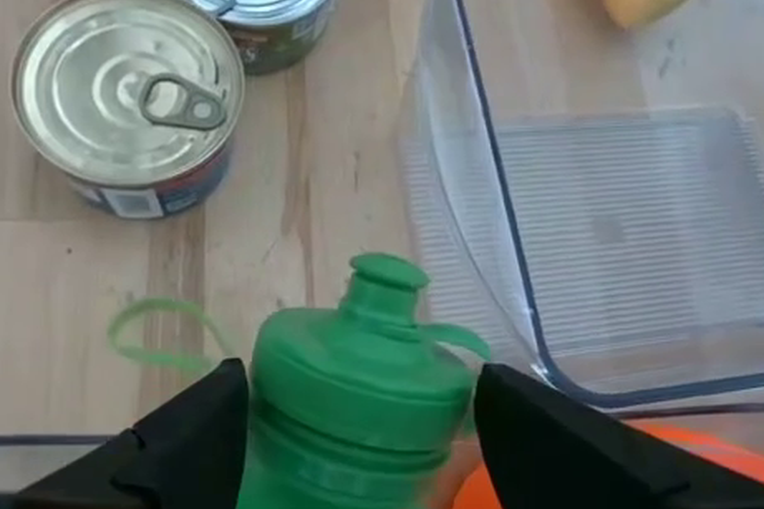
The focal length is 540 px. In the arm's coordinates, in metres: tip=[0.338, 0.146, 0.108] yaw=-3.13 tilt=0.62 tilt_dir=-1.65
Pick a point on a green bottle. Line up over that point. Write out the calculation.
Green bottle: at (358, 436)
Going straight down, the gripper lands at: (359, 384)
Gap right in the picture ~ -0.002 m
Gap up in the picture ~ -0.010 m
Picture right, in the arm's axes = (cos(yaw), sin(yaw)) = (cos(-3.13), sin(-3.13)) = (-1.000, -0.012)
Picture up, in the arm's axes = (-sin(yaw), cos(yaw)) = (0.012, -1.000)
Move = gap right * picture right + gap up * picture up = -0.002 * (-1.000, -0.012) + (-0.010) * (0.012, -1.000) = (0.002, 0.010) m
Target = tip + move = (0.338, 0.146) + (0.002, 0.010) = (0.340, 0.156) m
Distance to move = sqrt(0.002**2 + 0.010**2) = 0.010 m
Lined up before moving (within 0.02 m)? 0.010 < 0.02, so yes
